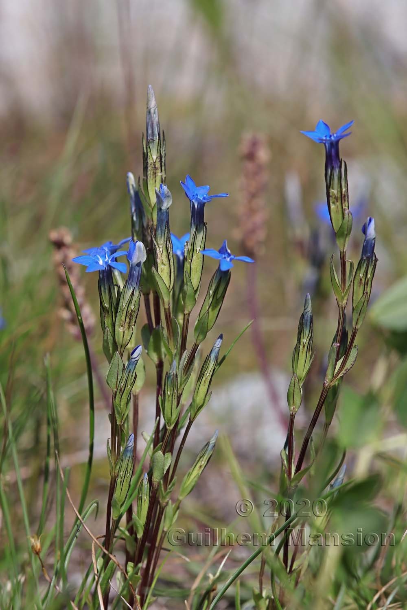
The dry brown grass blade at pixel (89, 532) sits 16.0 cm from the camera.
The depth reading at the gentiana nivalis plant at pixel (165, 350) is 16.1 cm.
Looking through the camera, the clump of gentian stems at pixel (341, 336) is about 15.5 cm away.
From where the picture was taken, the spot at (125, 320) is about 15.0 cm away.
